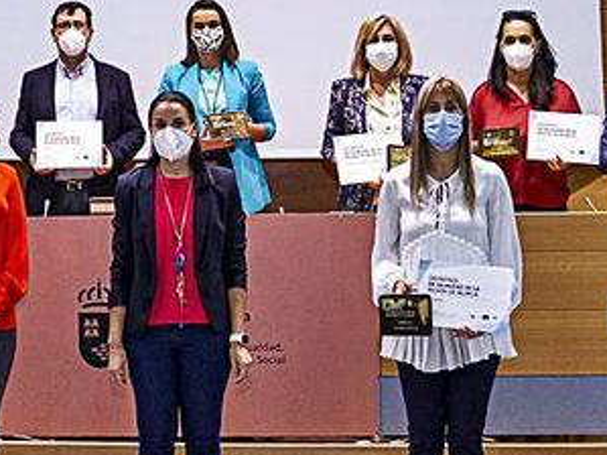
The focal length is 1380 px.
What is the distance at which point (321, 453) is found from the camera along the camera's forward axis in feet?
16.2

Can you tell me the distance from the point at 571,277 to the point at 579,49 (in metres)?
1.77

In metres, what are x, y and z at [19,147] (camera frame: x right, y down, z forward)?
(-1.09, -0.31, 5.22)

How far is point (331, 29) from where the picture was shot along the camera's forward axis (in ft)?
21.3

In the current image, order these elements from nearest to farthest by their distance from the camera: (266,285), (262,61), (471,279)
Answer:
(471,279)
(266,285)
(262,61)

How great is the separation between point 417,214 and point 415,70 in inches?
101

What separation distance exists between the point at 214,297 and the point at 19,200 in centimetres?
69

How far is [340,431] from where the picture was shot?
16.3 feet

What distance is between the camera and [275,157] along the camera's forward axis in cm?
648

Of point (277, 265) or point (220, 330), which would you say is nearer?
point (220, 330)

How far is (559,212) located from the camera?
5.19 meters

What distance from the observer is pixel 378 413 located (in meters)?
5.00

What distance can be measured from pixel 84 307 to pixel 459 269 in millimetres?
1645

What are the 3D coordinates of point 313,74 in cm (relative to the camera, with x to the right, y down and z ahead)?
(4, -72, 650)

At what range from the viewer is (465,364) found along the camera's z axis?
3930mm

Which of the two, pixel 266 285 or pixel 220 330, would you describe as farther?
pixel 266 285

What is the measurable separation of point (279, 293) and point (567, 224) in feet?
3.40

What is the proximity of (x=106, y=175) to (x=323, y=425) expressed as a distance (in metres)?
1.32

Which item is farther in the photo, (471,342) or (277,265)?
(277,265)

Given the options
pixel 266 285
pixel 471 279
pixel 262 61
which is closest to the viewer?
pixel 471 279

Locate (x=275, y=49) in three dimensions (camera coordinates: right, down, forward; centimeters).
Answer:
(-14, -83, 649)

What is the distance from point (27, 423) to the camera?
5.00 metres

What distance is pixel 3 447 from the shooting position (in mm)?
4903
